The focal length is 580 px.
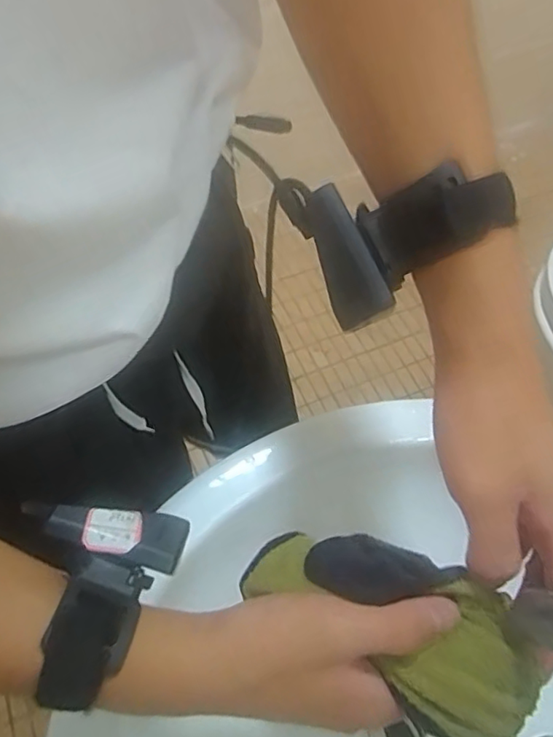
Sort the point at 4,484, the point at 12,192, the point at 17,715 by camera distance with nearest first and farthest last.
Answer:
the point at 12,192 → the point at 4,484 → the point at 17,715

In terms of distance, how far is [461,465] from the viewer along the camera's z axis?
0.863 ft

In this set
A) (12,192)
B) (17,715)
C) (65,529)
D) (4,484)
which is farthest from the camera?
(17,715)

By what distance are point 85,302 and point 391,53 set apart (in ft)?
0.600

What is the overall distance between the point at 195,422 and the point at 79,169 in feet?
1.066

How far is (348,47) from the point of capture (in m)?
0.252

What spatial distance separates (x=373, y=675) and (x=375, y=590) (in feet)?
0.143

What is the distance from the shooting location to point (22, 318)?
0.289 m

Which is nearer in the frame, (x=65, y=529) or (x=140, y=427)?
(x=65, y=529)

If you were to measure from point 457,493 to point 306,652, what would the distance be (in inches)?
3.89

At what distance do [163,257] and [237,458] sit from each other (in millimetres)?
221

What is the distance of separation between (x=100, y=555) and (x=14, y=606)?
48 mm

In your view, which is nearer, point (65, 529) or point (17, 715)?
point (65, 529)

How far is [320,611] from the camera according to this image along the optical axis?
0.267 meters

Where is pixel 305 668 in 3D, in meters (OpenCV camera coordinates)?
(0.013, 0.134, 0.258)

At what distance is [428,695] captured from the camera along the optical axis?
0.847 ft

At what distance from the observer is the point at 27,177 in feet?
0.781

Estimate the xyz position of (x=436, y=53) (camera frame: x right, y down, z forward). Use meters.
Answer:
(0.065, -0.128, 0.240)

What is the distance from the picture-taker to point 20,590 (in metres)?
0.252

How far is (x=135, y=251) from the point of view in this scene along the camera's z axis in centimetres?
29.7

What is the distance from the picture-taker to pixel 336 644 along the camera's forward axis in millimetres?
259

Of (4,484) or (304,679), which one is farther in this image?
(4,484)

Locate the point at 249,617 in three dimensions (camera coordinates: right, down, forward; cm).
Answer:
(-1.3, 11.6, 27.1)
